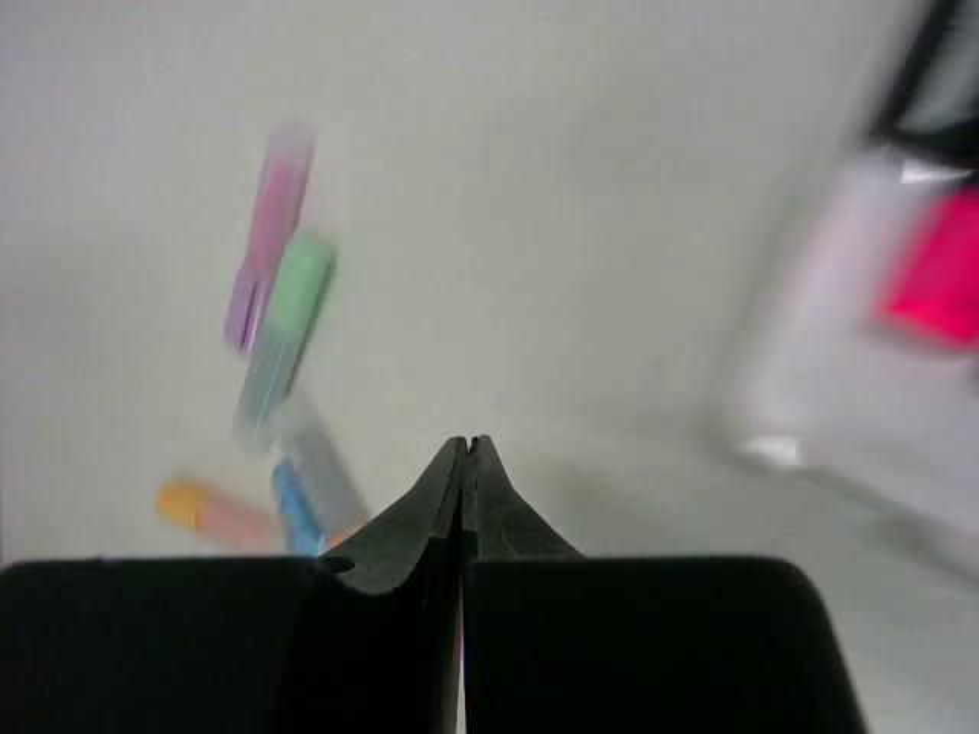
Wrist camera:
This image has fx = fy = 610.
Prompt: On screen, must the purple marker at (291, 141) move down or up to reach the green marker at (308, 260)?
[A] up
[B] down
Response: B

Prompt: Which direction should the gripper move sideways to give the green marker at (308, 260) a wide berth?
[A] left
[B] right
Response: B

Prompt: Which way should the gripper move sideways to get away from the purple marker at (291, 141), left or right?
[A] left
[B] right
Response: B

